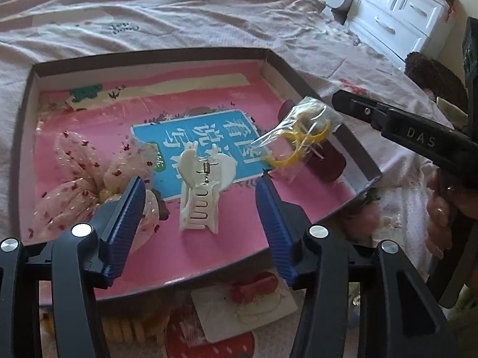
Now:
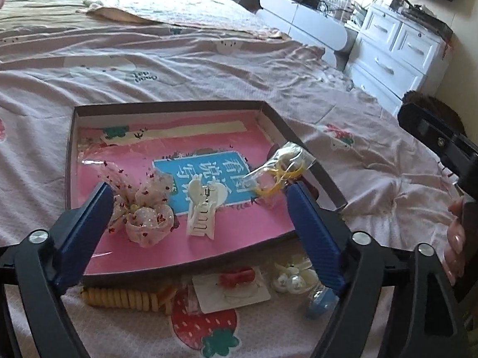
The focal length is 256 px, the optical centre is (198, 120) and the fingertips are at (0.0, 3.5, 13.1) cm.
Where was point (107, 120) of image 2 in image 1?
[75, 78]
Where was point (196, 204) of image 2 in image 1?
[191, 186]
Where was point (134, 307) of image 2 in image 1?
[111, 338]
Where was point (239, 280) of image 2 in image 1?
[256, 293]
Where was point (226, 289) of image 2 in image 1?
[238, 306]
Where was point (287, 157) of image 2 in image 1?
[307, 115]
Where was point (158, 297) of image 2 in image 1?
[144, 326]
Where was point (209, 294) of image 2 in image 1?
[215, 314]
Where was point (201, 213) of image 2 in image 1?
[199, 197]
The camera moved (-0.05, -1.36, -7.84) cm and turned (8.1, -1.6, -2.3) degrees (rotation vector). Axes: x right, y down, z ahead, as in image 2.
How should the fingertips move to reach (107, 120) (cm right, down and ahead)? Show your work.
Match in image 1: (75, 78)
Lens distortion: too large to triangulate
Depth ≈ 33.7 cm
Right of the camera ≈ -12.5 cm
Down from the camera ≈ -0.1 cm
From the fingertips = (right, down, depth) - fingertips = (-12.5, -0.1, 33.7) - (0.0, 3.5, 13.1) = (-12.5, -3.6, 20.6) cm
Would closing now pinch that exact spot? no
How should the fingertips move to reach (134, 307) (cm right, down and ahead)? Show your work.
Match in image 1: (111, 338)
Lens distortion: too large to triangulate
Depth ≈ 15.9 cm
Right of the camera ≈ -5.1 cm
Down from the camera ≈ 14.9 cm
From the fingertips = (right, down, depth) - fingertips = (-5.1, 14.9, 15.9) - (0.0, 3.5, 13.1) = (-5.1, 11.4, 2.8) cm
Would closing now pinch that exact spot? no
